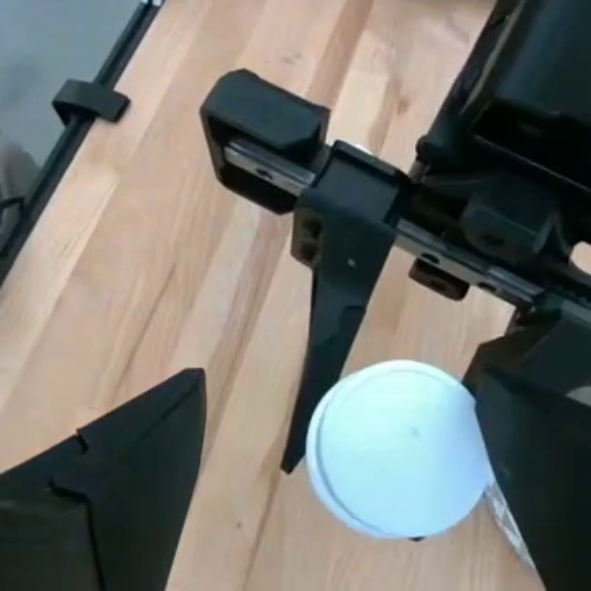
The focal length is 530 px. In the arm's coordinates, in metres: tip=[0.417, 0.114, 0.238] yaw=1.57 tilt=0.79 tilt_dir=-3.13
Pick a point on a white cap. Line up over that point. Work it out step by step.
White cap: pixel (401, 473)
Spot straight below the gripper: (339, 392)
Gap right in the picture ≈ 0.012 m
Gap up in the picture ≈ -0.016 m
Picture right, in the arm's axes = (cos(yaw), sin(yaw)) = (cos(1.57), sin(1.57)) = (0.001, 1.000)
Picture up, in the arm's axes = (-sin(yaw), cos(yaw)) = (-1.000, 0.001)
Move = gap right * picture right + gap up * picture up = 0.012 * (0.001, 1.000) + (-0.016) * (-1.000, 0.001) = (0.016, 0.012) m
New position = tip + move = (0.417, 0.114) + (0.016, 0.012) = (0.433, 0.126) m
Distance to move = sqrt(0.016^2 + 0.012^2) = 0.02000 m
Lined up before moving (within 0.02 m)? 0.02000 >= 0.02, so no
